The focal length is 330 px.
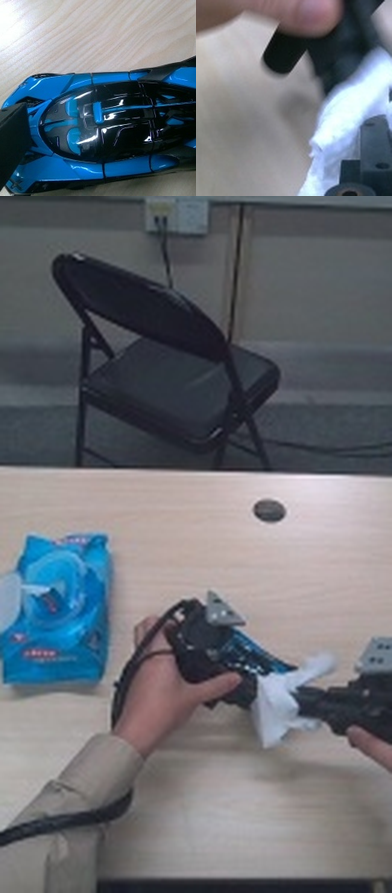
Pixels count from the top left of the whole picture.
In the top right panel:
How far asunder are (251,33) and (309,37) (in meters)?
0.219

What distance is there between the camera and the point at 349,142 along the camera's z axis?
3.94 inches

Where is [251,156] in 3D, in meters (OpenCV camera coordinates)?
(-0.030, 0.042, 0.247)

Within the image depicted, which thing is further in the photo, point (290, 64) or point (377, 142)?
point (290, 64)

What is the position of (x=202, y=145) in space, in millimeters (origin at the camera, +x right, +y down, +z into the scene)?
(-69, 38, 273)

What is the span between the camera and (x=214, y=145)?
268mm

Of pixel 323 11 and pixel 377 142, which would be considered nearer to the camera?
pixel 377 142

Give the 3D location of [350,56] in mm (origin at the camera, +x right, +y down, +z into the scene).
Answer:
(26, -19, 149)

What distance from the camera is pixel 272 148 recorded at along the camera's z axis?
0.244m

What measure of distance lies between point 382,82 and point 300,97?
0.139m

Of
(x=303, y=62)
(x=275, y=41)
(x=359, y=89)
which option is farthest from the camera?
(x=303, y=62)

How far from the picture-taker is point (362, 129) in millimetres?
94

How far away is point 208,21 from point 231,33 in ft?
0.694

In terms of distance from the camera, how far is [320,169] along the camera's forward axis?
0.327 ft

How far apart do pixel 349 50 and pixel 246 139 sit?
137mm

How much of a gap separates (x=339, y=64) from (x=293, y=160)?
4.01 inches

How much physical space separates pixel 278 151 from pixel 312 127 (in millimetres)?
30

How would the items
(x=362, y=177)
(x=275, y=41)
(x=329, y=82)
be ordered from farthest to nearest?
(x=275, y=41)
(x=329, y=82)
(x=362, y=177)

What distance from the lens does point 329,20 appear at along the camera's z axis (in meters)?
0.137

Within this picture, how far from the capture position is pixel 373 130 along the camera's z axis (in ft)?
0.299

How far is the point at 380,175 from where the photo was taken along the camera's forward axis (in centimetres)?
6.9

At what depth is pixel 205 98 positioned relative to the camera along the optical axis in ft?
1.035
